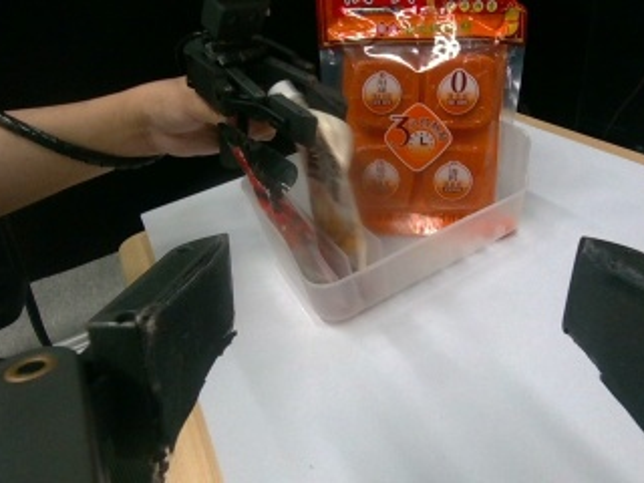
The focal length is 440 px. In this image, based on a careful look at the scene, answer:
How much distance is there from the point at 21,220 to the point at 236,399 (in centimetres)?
137.3

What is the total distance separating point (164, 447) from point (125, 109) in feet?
1.26

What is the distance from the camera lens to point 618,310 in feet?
0.23

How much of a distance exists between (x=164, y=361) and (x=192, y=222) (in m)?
0.50

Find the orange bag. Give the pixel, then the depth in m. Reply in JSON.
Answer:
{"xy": [421, 129], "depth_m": 0.395}

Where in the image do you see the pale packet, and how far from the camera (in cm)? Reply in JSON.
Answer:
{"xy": [333, 186], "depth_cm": 31.5}

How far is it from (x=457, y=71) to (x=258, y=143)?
0.19m

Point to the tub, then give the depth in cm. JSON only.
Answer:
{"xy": [413, 258], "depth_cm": 35.0}

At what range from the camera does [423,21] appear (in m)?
0.38

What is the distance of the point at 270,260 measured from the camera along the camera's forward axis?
450 mm

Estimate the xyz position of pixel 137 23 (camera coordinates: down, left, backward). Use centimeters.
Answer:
(-54.9, 46.0, -113.0)

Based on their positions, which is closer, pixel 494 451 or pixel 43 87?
pixel 494 451

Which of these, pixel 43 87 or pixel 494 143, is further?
pixel 43 87

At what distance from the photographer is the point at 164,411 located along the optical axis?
0.06 meters

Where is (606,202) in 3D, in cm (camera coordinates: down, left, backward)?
(-3.9, -28.3, -41.2)

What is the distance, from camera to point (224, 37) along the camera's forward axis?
1.130 feet

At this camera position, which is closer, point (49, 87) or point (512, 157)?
point (512, 157)

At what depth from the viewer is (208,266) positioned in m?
0.08

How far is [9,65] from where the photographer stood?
1095 mm

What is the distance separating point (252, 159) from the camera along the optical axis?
1.098 feet
